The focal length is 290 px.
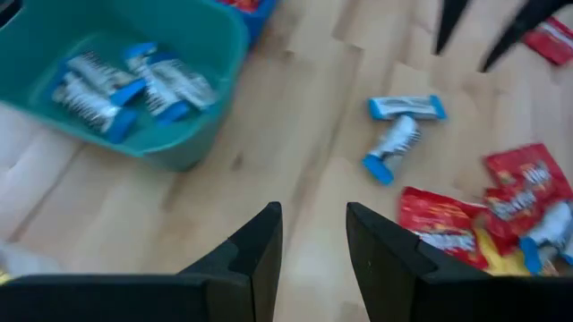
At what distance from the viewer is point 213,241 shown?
251 millimetres

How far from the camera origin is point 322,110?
31.7cm

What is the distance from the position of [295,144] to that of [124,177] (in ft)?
0.534

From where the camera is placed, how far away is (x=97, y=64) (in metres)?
0.283

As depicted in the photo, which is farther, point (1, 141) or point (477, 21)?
point (477, 21)

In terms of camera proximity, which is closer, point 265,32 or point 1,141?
point 1,141

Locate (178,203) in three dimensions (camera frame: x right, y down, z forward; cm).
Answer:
(-9.9, 3.6, 25.9)

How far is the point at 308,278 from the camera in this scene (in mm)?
250

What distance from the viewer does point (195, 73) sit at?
29.8 cm

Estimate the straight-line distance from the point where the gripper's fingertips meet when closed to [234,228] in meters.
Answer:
0.164

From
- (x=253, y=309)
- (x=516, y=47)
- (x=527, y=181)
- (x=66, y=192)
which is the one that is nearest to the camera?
(x=253, y=309)

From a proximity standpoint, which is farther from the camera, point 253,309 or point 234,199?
point 234,199

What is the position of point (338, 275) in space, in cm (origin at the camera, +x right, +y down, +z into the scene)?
(4.4, 9.8, 25.4)

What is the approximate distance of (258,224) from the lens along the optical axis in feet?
0.277

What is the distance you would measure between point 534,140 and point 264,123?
0.319 metres

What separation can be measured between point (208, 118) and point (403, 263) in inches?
7.05

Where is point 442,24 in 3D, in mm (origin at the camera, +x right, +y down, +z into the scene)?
(139, -126, 259)

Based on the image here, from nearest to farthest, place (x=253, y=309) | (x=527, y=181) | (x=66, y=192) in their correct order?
(x=253, y=309) → (x=66, y=192) → (x=527, y=181)

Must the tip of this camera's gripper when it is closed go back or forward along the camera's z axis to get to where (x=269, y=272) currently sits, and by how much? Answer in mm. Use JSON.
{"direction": "back", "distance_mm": 33}

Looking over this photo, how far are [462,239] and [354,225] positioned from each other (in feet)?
0.732

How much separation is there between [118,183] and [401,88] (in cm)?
31.8

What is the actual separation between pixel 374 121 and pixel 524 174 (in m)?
0.170

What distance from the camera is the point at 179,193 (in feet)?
0.861

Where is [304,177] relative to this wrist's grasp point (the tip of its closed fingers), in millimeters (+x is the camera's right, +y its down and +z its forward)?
(5, -6, 175)

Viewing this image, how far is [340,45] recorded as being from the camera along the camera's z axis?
356 millimetres

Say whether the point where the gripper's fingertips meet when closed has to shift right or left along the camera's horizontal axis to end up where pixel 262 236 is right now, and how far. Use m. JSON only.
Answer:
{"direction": "left", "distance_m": 0.017}

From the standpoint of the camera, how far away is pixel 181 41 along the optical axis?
0.949ft
